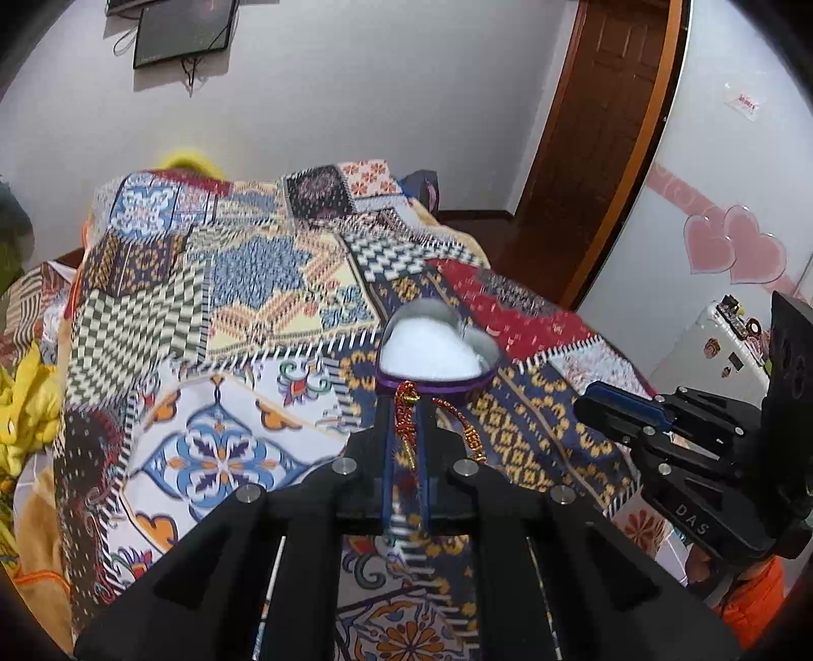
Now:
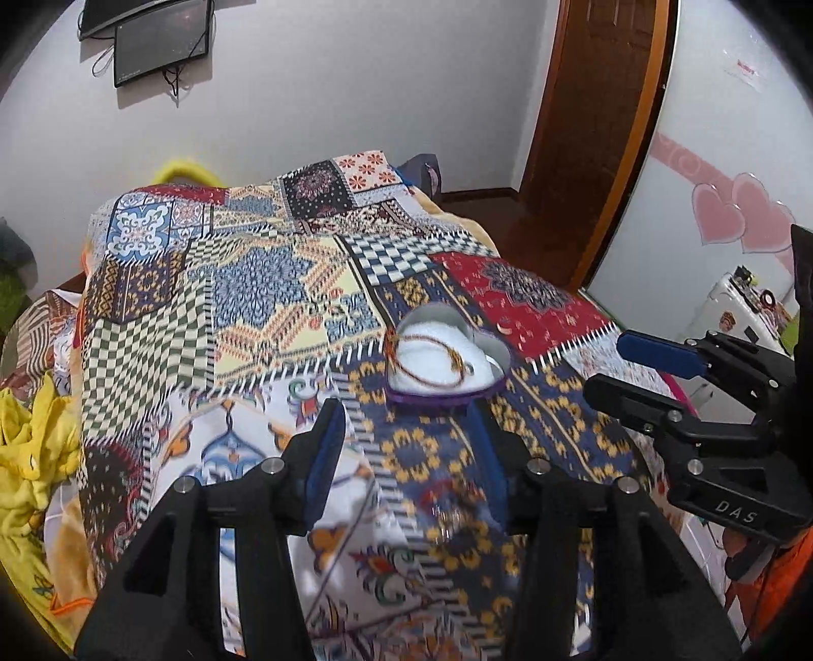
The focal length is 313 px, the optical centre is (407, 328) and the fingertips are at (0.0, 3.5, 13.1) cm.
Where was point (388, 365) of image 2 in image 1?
[379, 354]
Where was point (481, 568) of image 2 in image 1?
[464, 557]
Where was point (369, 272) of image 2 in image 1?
[366, 269]
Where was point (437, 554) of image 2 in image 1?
[419, 540]
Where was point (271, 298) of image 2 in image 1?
[269, 283]
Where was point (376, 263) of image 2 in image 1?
[373, 261]
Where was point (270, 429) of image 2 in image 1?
[257, 406]
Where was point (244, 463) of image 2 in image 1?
[229, 435]
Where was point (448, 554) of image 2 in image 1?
[430, 541]
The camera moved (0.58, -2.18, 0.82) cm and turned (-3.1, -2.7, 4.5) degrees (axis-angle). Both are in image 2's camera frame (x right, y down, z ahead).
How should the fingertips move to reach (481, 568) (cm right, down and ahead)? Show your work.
Match in image 1: (464, 557)
Lens distortion: too large to triangulate
Depth ≈ 15.0 cm
Right of the camera ≈ 4.7 cm
Down from the camera ≈ 15.1 cm
Offset = (right, down, depth) − fingertips = (4.7, 15.1, 15.0) − (0.0, 3.5, 13.1) = (4.7, 11.6, 1.9) cm
If I closed now, would that point be between the fingertips? no
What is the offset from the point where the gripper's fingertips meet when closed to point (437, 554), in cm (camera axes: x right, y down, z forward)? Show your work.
Match in image 1: (419, 540)
Lens distortion: too large to triangulate
Depth ≈ 16.0 cm
Right of the camera ≈ 1.9 cm
Down from the camera ≈ 14.3 cm
Offset = (right, down, depth) − fingertips = (1.9, 14.3, 16.0) − (0.0, 3.5, 13.1) = (1.9, 10.8, 2.9) cm
If I closed now, would that point be between the fingertips? no
